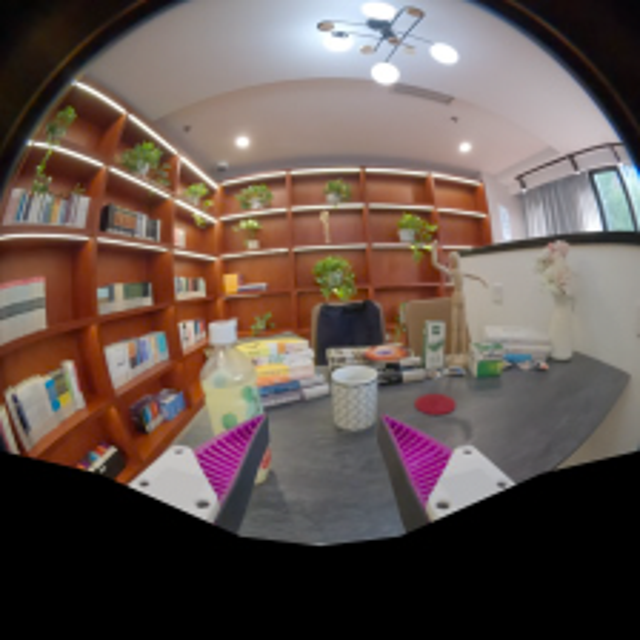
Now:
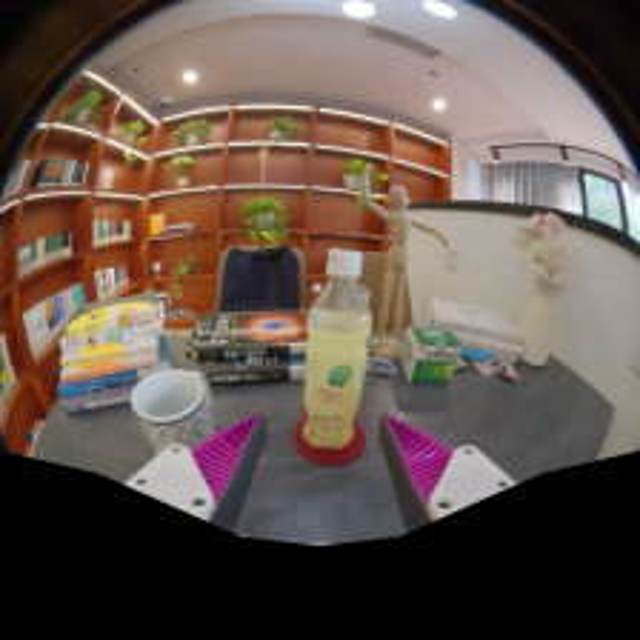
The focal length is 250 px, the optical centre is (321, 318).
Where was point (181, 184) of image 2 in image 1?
[251, 247]
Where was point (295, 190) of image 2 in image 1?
[358, 248]
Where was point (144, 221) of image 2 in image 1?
[218, 280]
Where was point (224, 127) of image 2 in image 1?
[284, 192]
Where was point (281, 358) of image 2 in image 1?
[395, 369]
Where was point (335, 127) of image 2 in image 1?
[382, 184]
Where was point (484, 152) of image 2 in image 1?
[512, 184]
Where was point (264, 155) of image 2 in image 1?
[325, 218]
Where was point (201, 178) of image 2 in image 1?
[269, 241]
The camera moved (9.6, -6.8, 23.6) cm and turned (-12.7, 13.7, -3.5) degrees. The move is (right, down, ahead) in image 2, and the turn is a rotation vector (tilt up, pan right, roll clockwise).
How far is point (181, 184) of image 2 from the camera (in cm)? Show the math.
Same point in image 1: (251, 247)
Lens distortion: too large to triangulate
Depth ≈ 182.6 cm
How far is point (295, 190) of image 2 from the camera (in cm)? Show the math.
Same point in image 1: (358, 248)
Lens distortion: too large to triangulate
Depth ≈ 219.1 cm
